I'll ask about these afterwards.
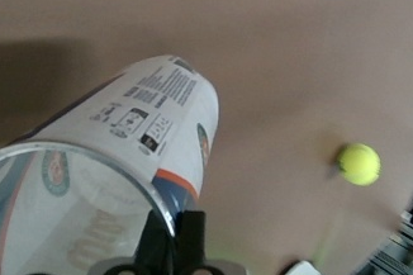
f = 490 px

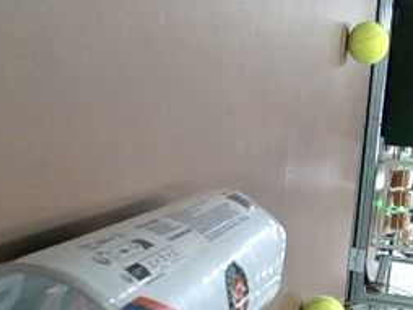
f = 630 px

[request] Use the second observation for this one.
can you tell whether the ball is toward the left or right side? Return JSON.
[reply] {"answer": "right"}
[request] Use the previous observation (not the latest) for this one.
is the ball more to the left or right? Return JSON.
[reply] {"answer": "right"}
